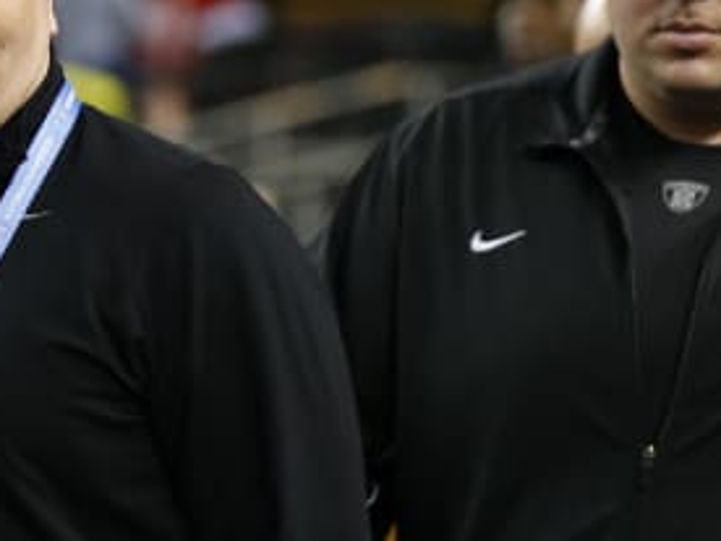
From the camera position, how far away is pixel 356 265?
391 cm

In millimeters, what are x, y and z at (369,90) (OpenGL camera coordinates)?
(45, 882, -15304)

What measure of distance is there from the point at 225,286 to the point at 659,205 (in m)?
0.85

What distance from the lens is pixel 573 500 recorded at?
12.2ft

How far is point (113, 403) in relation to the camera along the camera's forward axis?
3.15m

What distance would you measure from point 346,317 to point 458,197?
0.20 m

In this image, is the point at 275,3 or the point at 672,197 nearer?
the point at 672,197

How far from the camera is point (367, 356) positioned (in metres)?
3.87

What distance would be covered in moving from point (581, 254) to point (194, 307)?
79 cm

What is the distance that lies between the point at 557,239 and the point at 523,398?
0.69 ft

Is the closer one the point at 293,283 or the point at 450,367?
the point at 293,283

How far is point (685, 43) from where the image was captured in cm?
377

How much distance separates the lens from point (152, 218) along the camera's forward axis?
10.4 feet

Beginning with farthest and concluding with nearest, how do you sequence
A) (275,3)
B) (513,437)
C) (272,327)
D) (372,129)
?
(275,3) → (372,129) → (513,437) → (272,327)

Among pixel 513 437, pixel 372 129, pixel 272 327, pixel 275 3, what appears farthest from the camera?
pixel 275 3

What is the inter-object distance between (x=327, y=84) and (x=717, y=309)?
11871 millimetres

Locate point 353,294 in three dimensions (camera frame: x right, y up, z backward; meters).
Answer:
(-0.01, -0.03, -3.90)

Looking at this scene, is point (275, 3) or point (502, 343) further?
point (275, 3)

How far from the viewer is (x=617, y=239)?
379 cm

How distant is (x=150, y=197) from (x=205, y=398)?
0.73 ft

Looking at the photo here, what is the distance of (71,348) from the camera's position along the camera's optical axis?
313 cm

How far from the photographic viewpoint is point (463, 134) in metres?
3.97

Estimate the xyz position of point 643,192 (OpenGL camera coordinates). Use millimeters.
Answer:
(345, 96, -3832)
